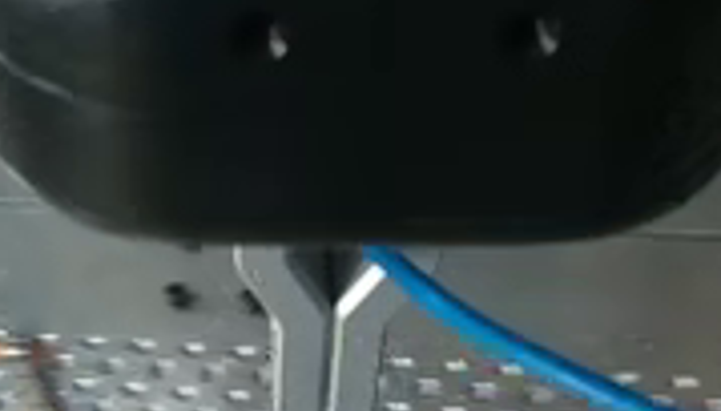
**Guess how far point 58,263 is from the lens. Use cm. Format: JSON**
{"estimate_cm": 49.8}

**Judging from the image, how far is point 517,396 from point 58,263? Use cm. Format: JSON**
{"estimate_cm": 19.4}

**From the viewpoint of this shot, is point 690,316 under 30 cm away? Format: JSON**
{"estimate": false}

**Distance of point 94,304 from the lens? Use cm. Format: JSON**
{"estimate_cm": 48.4}

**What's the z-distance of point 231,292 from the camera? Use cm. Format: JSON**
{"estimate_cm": 48.5}

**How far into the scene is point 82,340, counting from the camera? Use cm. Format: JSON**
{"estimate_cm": 47.2}

